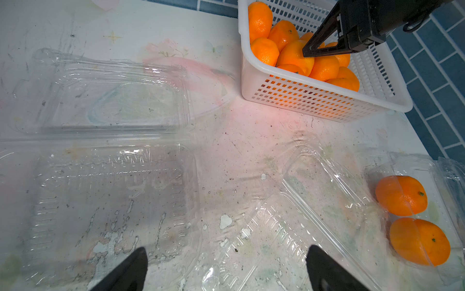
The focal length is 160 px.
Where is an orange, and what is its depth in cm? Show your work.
Position in the image: (399, 191)
Edge pixels: (401, 175), (401, 215)
Apparent span = 215 − 175 = 40 px
True span ≈ 7.1 cm
Depth = focal length × true span ÷ apparent span = 160 × 7.1 ÷ 40 = 28.4 cm
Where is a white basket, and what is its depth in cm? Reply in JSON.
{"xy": [275, 87], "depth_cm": 28.3}
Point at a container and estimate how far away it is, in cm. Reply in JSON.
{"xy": [99, 193], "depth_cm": 21.6}
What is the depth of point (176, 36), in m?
0.347
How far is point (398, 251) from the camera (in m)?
0.298
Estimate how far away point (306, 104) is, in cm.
32.5
